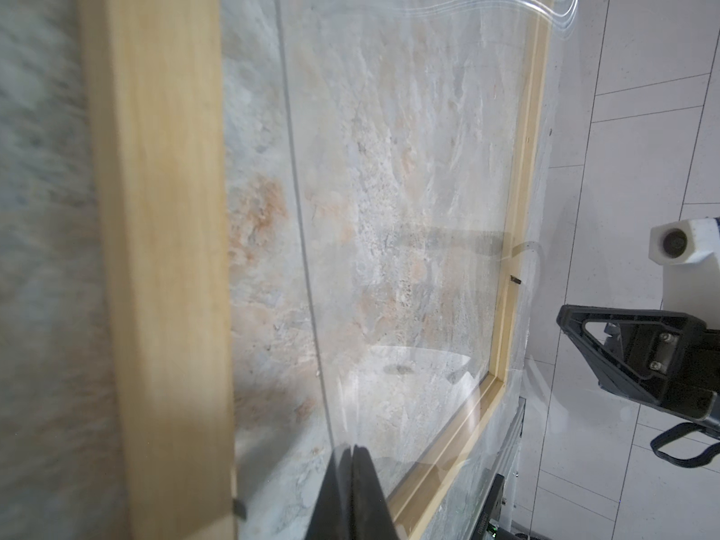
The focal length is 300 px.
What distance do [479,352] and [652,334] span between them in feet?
0.413

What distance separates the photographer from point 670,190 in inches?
19.12

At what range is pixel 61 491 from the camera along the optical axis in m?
0.049

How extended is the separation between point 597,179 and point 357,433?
60.1cm

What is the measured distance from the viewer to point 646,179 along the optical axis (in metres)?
0.499

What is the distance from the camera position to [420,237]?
159mm

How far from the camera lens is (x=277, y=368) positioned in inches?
3.46

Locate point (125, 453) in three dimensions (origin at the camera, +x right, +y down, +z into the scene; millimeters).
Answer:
(-48, 35, 57)

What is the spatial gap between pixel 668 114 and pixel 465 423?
1.791 feet

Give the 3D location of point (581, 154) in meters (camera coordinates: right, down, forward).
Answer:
(0.372, -0.180, 0.539)

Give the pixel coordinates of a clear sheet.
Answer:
(395,187)

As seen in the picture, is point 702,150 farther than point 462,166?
Yes

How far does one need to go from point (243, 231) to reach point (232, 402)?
40 millimetres

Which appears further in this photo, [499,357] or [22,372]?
[499,357]

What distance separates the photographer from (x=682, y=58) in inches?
18.55

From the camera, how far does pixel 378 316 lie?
0.133 meters

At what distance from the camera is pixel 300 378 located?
96mm
